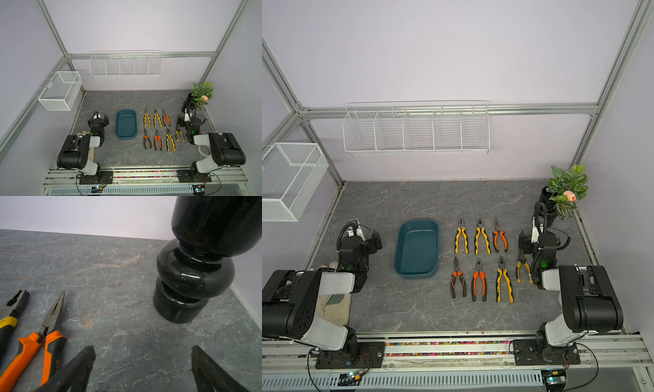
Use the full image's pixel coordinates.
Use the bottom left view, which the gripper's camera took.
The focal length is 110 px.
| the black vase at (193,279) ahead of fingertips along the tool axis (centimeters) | 5 |
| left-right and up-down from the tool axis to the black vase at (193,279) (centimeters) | 6 to the right, 4 up |
